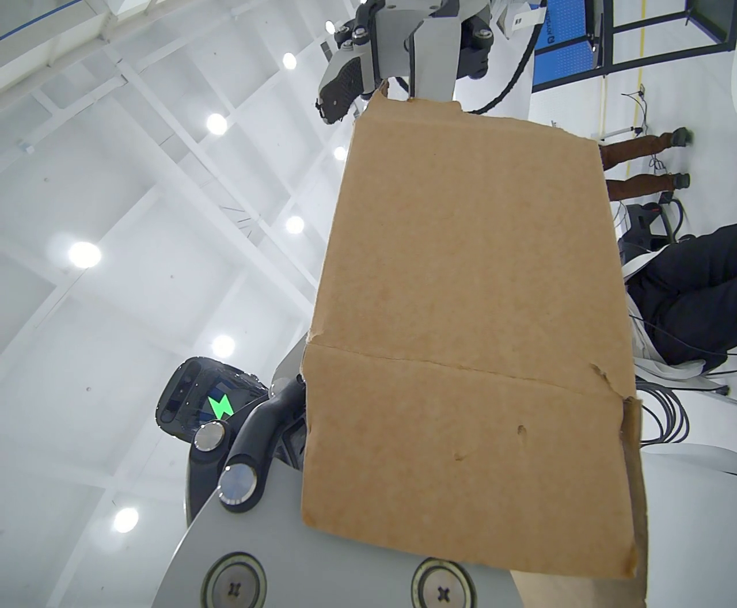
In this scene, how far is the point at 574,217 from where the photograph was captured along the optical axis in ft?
0.205

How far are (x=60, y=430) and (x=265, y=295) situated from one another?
2.509 meters

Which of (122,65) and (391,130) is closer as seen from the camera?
(391,130)

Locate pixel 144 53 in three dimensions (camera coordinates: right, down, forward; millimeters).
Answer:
(-2247, -2670, 2832)

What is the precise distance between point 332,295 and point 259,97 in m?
4.686

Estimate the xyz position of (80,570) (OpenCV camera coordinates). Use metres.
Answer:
(-3.012, 3.109, 2.708)

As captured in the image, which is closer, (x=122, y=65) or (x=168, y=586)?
(x=168, y=586)

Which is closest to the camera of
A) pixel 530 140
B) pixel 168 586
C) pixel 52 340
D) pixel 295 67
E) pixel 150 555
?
pixel 168 586

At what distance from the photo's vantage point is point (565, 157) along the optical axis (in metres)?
0.069

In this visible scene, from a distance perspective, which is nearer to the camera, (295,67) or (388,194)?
(388,194)

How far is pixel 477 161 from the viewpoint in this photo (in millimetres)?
72

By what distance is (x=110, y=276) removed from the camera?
9.155 feet

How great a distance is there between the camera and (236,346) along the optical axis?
12.178 feet

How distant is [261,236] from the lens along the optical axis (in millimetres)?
3782

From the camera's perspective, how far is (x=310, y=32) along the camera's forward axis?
400.9 centimetres

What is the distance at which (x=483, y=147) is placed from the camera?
2.91 inches

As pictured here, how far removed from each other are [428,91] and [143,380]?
3.927 m

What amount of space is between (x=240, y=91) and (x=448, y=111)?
15.065ft

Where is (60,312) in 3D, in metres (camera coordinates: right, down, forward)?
(-2.775, 0.164, 2.558)

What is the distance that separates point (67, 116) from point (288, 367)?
402.9 cm

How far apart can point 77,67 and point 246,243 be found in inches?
94.49

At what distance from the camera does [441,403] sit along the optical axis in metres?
0.051

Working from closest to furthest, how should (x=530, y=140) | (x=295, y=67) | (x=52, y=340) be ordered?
(x=530, y=140) < (x=52, y=340) < (x=295, y=67)
